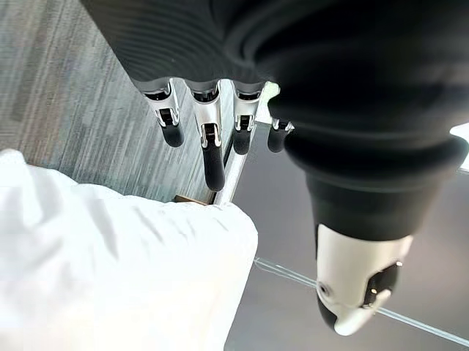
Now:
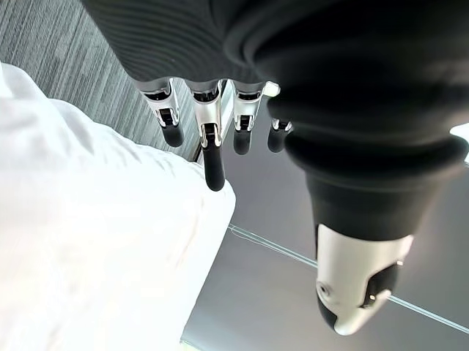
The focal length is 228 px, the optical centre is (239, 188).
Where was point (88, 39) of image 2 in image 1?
[111, 103]
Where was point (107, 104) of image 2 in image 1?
[130, 157]
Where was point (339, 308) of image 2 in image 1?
on the gripper
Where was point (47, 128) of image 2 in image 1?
[80, 242]
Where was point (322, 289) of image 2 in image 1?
on the gripper
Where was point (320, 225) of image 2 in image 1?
on the gripper
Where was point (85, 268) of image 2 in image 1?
out of view
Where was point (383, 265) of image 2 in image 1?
on the gripper
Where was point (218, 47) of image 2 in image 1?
on the gripper
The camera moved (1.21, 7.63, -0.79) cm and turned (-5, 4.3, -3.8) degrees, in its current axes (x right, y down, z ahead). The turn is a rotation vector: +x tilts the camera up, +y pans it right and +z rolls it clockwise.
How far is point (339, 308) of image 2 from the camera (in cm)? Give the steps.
Match in image 1: it moves with the camera, so can't triangulate
Depth ≈ 8.0 cm
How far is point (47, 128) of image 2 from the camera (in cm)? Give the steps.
Match in image 1: (80, 242)
Lens distortion: small
Corrected for the turn = (80, 242) rotated by (5, -4.3, 3.8) degrees = (53, 212)
Shift in y = 212 - 128 = 84 px
Pixels from centre = 212 - 188 = 24 px
Depth = (focal length * move down - pixels from centre * move ahead) / shift = (228 * 7.63 - 24 * (-0.79)) / 84 = (1739.64 - (-18.96)) / 84 = 1758.6 / 84 = 20.9 cm
